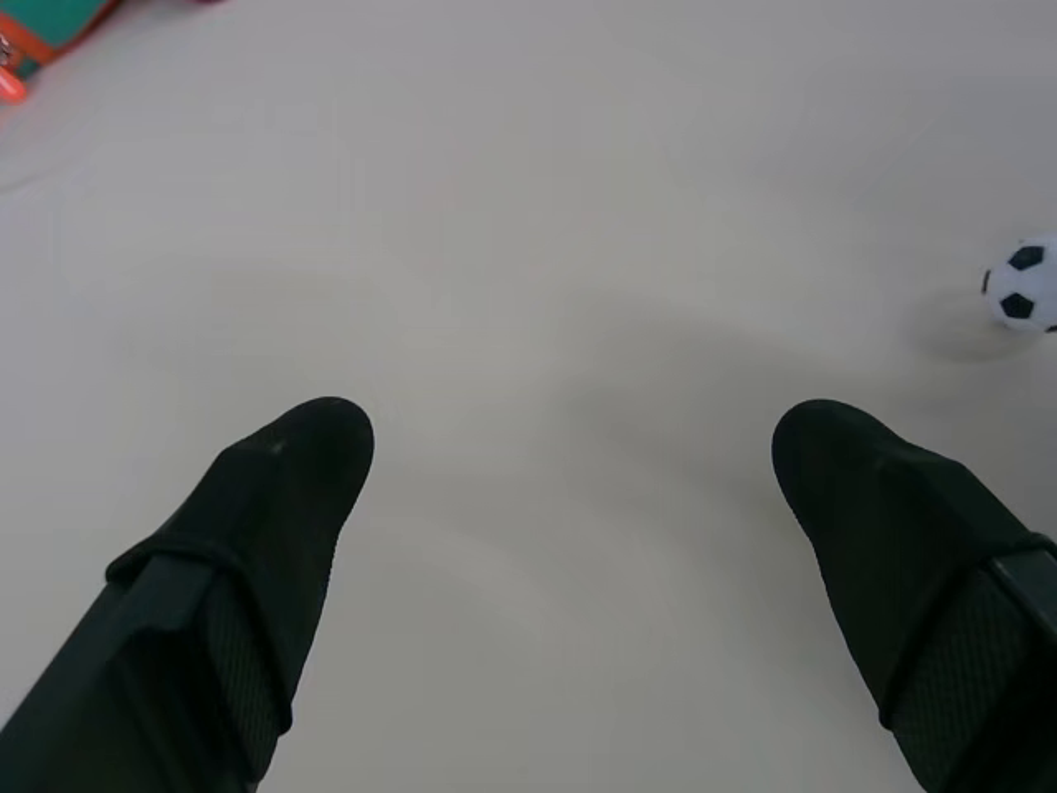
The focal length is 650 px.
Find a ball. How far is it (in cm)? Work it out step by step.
Position in the image: (1024, 286)
Endpoints: (1019, 246), (1019, 329)
Apparent span = 329 − 246 = 83 px
Real span ≈ 2.0 cm
Distance = focal length × real span / apparent span = 650 × 2.0 / 83 = 15.7 cm
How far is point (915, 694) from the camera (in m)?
0.068
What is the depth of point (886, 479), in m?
0.075
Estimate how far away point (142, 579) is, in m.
0.061
